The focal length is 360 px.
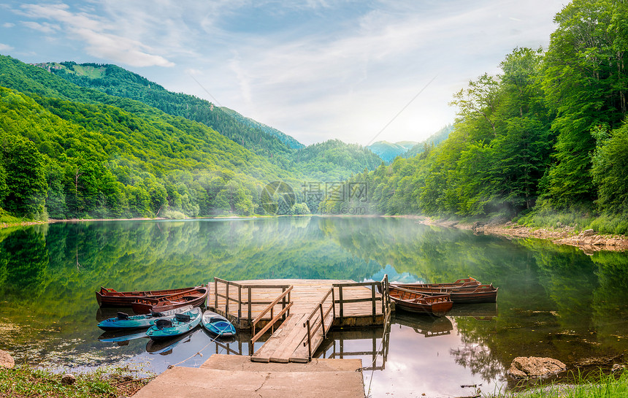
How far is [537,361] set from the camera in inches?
353

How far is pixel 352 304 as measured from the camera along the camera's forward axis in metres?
14.2

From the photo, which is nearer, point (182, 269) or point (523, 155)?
point (182, 269)

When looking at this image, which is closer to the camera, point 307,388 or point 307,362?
point 307,388

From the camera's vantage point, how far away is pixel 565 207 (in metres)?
36.4

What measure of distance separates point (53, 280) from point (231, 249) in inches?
702

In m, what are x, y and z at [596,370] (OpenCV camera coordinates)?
(6.72, 4.07, 8.55)

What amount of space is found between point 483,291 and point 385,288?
485 cm

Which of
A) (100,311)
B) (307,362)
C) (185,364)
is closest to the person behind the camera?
(307,362)

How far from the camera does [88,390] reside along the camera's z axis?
7.33 meters

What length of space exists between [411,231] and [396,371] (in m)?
49.9

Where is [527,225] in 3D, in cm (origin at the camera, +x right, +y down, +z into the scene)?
(2568, 316, 4331)

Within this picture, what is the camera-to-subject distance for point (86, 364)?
9742 mm

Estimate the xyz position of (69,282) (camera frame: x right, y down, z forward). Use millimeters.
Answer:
(-13971, 4789, 20547)

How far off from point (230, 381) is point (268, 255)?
1074 inches

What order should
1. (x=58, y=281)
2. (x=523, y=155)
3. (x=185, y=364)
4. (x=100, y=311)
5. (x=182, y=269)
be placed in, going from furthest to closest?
(x=523, y=155) → (x=182, y=269) → (x=58, y=281) → (x=100, y=311) → (x=185, y=364)

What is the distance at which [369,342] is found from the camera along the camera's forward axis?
1165 cm

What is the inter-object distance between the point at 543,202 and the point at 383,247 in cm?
1966

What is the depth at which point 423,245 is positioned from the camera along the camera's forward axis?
123 feet

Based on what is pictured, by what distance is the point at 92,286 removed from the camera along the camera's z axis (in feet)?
65.3

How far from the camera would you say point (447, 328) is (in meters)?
12.9

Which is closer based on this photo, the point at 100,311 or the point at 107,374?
the point at 107,374

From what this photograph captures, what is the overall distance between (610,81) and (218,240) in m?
44.5
